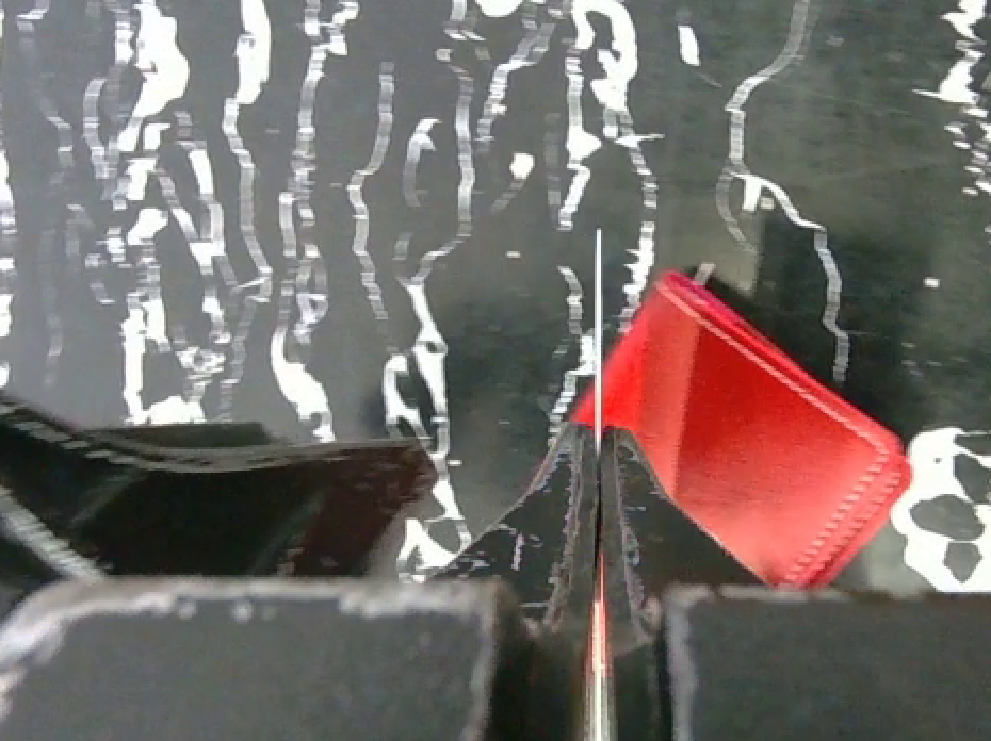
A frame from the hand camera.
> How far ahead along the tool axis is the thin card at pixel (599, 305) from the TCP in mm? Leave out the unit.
79
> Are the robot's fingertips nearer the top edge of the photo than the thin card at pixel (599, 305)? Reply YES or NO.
NO
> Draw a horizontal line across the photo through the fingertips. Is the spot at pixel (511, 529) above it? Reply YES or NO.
NO
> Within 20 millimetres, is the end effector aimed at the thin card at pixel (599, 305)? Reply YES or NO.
NO
